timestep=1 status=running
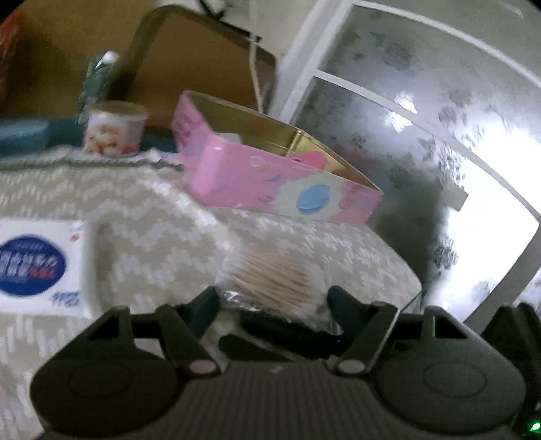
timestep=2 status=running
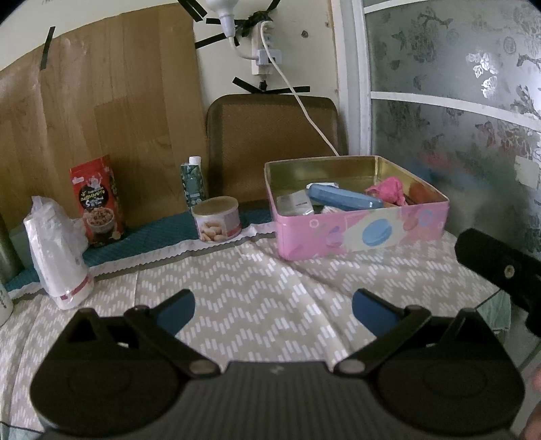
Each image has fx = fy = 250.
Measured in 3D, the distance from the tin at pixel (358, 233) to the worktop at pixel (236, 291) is 18.8cm.
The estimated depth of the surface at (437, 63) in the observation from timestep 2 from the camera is 38.7cm.
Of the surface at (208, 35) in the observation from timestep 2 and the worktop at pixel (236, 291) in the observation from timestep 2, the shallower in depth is the worktop at pixel (236, 291) in the observation from timestep 2.
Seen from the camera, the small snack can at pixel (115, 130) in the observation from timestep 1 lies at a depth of 22.5cm.
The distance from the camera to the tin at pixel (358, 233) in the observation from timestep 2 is 35.1cm.
